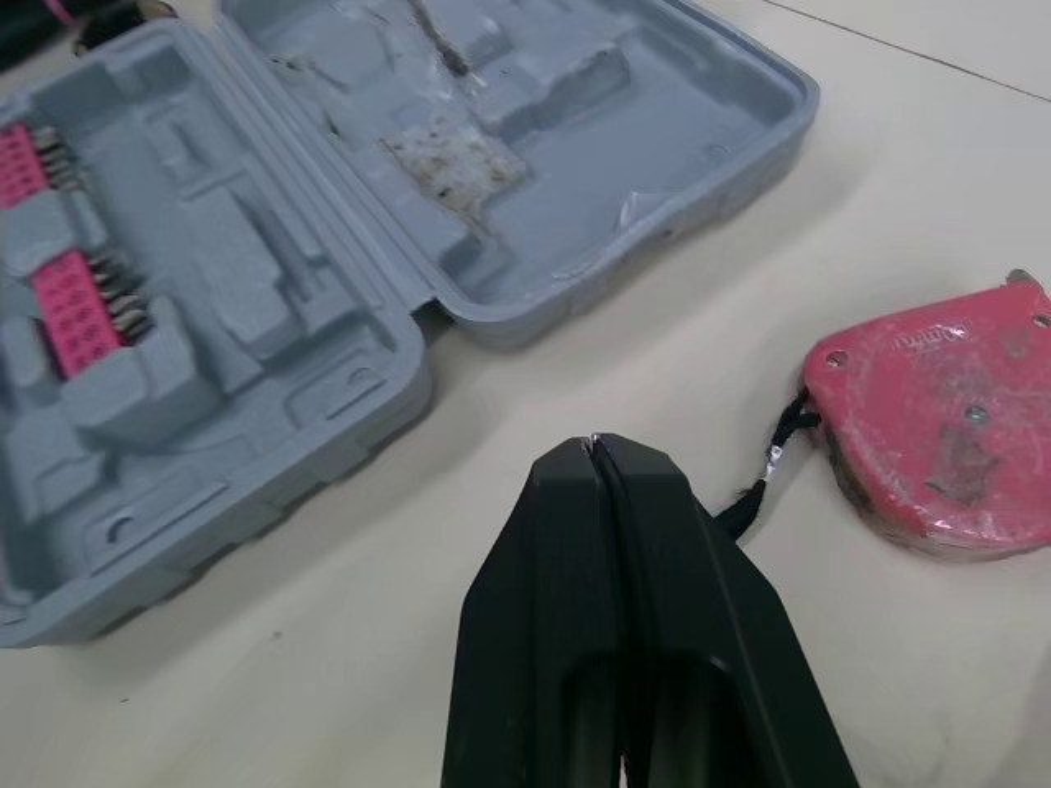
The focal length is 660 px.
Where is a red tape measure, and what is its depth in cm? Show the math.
Position in the image: (946, 427)
Opposite edges: (925, 306), (925, 550)
Apparent size = 550 - 306 = 244 px
True size ~ 5.5 cm
Depth = focal length * true size / apparent size = 660 * 5.5 / 244 = 14.9 cm
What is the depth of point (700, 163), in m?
0.19
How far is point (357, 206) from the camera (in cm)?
18.5
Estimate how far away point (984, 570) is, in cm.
13.5
